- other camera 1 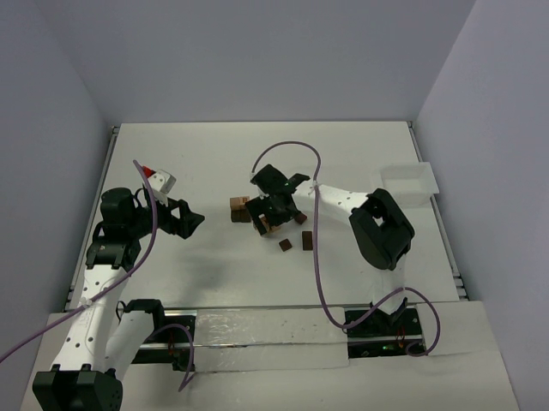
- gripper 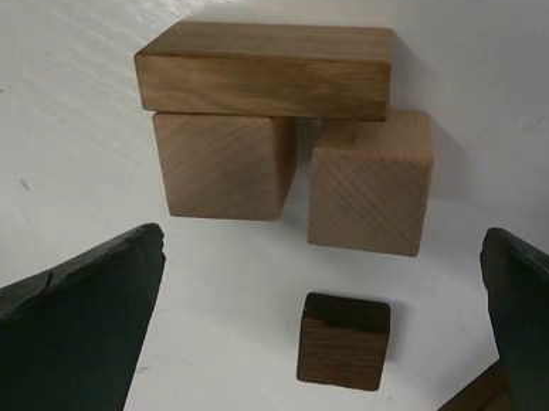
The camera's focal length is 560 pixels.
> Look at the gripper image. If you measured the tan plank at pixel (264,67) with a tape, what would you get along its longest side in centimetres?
about 5.9 cm
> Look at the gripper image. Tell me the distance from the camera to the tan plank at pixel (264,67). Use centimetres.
about 12.7 cm
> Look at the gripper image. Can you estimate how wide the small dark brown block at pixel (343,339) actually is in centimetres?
about 2.9 cm
